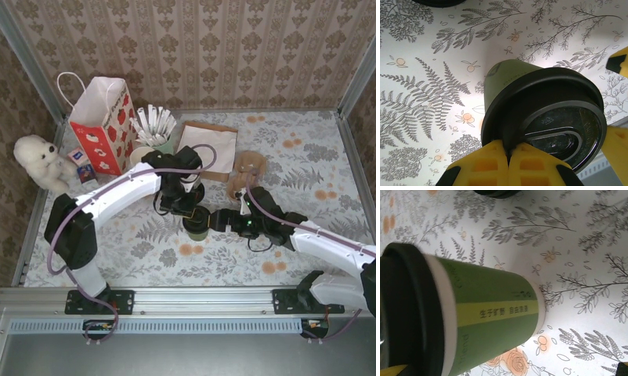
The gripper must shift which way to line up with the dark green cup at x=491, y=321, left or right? left
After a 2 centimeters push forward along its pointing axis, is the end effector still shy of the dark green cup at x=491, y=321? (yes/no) Yes
